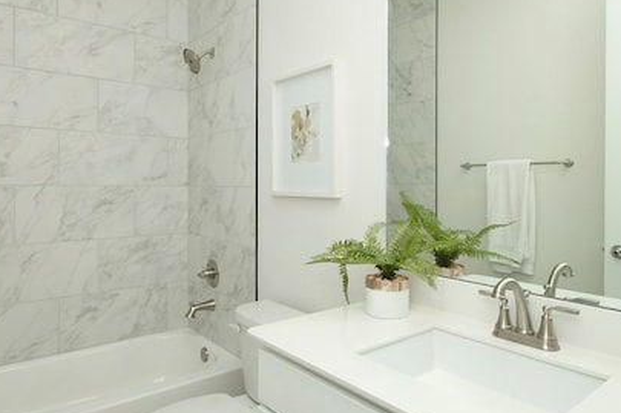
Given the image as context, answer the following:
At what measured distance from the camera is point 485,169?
1253 mm

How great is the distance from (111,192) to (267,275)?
104 cm

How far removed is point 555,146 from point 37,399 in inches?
95.4

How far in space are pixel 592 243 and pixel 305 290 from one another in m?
1.04

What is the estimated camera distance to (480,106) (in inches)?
49.9

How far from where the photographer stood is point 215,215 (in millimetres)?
2355

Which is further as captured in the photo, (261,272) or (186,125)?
(186,125)

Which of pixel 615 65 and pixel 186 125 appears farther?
pixel 186 125

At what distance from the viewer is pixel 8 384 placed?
1989 mm

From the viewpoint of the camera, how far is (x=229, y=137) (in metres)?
2.23

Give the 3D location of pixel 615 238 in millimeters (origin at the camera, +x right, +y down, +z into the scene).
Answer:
(700, 74, 1007)

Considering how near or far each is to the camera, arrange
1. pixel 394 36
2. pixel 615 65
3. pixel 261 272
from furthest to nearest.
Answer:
pixel 261 272 > pixel 394 36 > pixel 615 65

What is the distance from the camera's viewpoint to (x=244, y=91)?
2111mm

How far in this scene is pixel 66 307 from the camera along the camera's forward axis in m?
2.20

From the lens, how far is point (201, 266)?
2.46m

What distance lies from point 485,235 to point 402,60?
24.3 inches

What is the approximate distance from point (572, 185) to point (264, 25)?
1463 millimetres

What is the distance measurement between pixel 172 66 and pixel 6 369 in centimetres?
179

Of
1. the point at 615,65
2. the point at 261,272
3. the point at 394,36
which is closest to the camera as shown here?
the point at 615,65

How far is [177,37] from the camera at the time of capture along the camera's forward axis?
100 inches

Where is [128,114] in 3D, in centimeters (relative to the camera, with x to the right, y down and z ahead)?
(-102, -51, 238)

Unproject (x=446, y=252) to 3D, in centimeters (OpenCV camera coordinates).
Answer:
(41, 14, 131)

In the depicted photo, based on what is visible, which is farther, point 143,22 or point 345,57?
point 143,22
